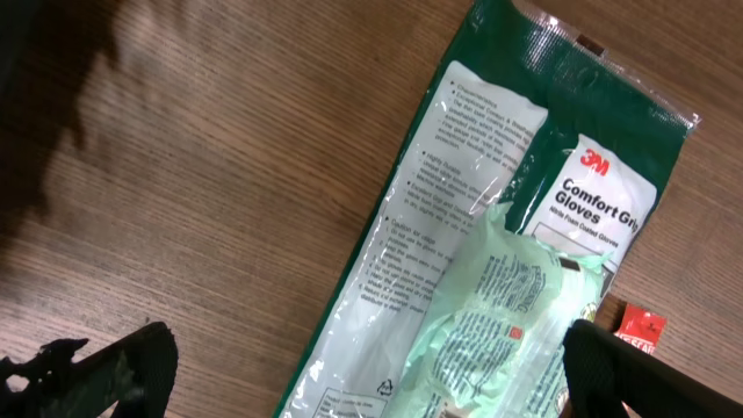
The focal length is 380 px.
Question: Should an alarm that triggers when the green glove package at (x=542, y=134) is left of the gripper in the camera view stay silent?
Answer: Yes.

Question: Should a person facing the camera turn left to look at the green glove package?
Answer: Yes.

